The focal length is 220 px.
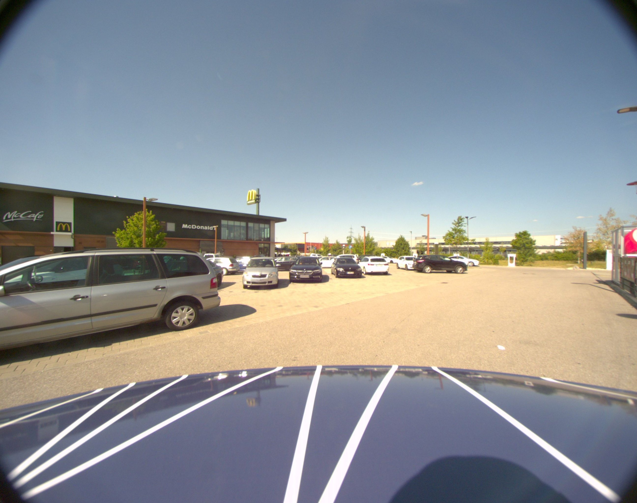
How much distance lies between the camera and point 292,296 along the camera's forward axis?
9.35 metres

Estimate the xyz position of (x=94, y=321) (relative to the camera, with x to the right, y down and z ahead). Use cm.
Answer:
(-386, 116, 383)

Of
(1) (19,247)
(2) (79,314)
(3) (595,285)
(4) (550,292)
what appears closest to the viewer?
(2) (79,314)

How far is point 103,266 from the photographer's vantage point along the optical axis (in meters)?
4.01

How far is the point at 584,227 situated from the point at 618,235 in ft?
139

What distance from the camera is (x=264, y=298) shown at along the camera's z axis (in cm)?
892

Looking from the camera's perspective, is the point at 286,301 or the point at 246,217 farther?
the point at 246,217

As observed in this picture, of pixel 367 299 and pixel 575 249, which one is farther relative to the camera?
pixel 575 249

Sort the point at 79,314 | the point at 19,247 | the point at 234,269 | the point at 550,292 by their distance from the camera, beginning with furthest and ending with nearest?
the point at 19,247
the point at 234,269
the point at 550,292
the point at 79,314

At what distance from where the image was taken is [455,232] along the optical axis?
1053 inches

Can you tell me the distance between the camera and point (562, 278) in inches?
586

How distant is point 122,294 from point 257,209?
62426 mm

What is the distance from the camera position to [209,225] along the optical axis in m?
40.0

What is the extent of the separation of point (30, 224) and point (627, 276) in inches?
1950

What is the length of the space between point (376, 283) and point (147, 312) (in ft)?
35.9

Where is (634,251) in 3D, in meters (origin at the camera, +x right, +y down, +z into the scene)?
(13.16, -0.10, 9.35)

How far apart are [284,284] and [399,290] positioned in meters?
6.15

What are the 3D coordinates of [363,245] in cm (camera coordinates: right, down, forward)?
(703, -141, 3596)

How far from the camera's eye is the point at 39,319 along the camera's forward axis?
3429 mm

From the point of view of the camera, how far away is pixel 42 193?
26.2 m

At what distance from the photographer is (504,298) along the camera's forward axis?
8.42 metres

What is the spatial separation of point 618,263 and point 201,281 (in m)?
16.9

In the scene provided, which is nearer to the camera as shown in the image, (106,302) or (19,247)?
(106,302)
